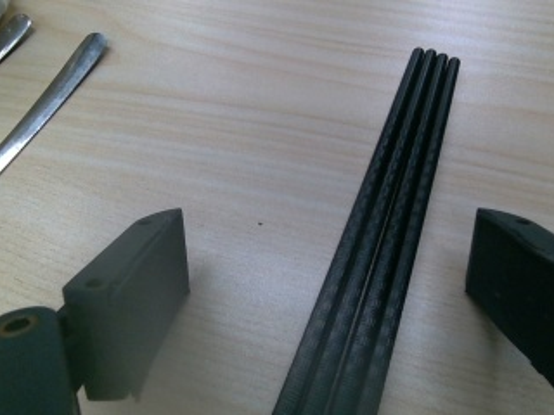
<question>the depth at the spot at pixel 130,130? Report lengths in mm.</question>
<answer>133</answer>
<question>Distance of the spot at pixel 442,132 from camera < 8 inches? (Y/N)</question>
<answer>Y</answer>
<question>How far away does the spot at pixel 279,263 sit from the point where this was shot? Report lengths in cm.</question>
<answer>10.7</answer>
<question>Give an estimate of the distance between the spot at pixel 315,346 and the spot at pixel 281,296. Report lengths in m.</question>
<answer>0.016</answer>
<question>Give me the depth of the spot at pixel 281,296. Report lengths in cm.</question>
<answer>10.3</answer>
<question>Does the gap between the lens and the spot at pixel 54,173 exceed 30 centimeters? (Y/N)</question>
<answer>N</answer>
